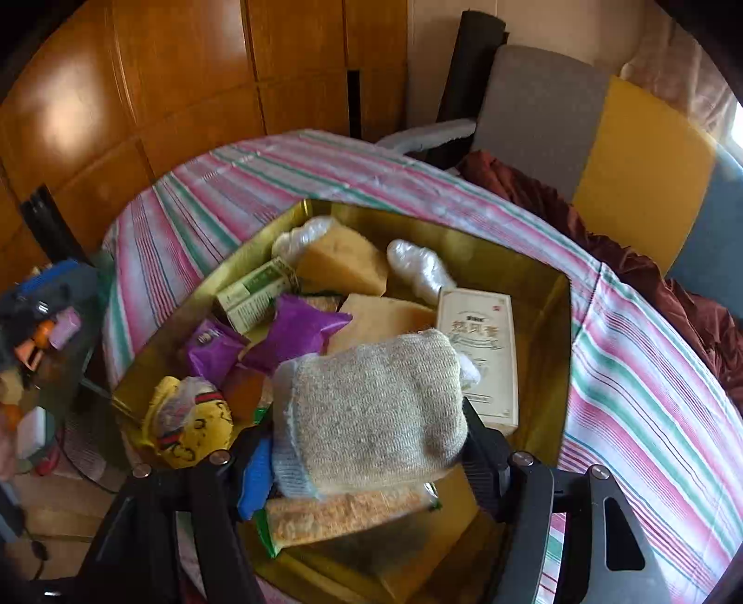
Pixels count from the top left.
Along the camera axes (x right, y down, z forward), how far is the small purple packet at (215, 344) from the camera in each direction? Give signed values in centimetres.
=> [-11.4, 1.5, 18.8]
